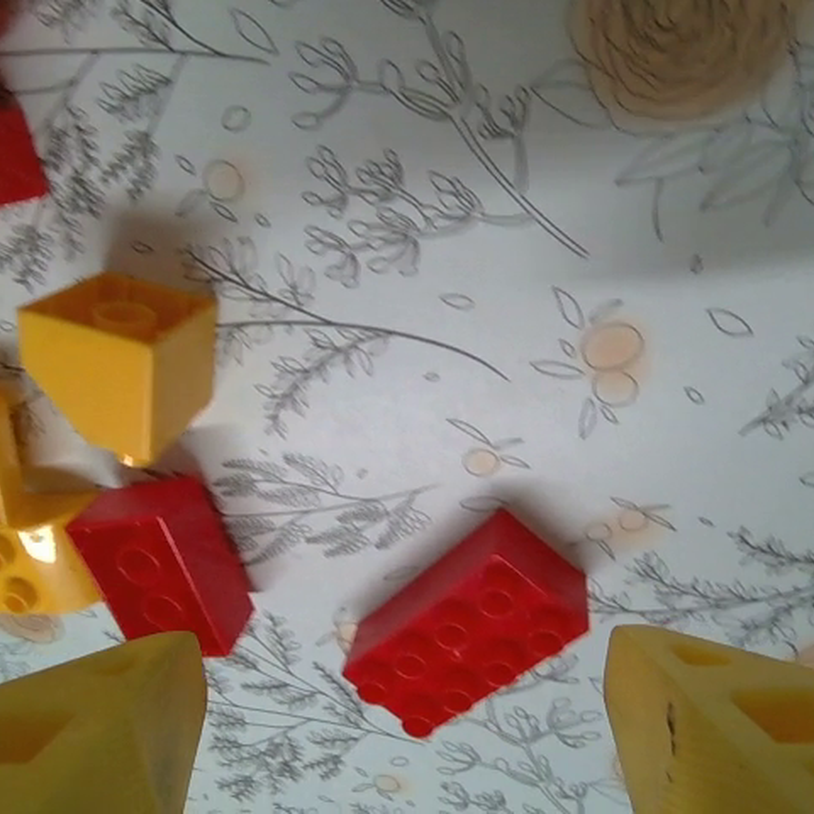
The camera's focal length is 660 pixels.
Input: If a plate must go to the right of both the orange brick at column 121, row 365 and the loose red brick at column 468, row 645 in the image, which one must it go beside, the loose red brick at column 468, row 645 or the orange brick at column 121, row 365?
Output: the loose red brick
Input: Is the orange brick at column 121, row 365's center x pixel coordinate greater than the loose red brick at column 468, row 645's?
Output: no
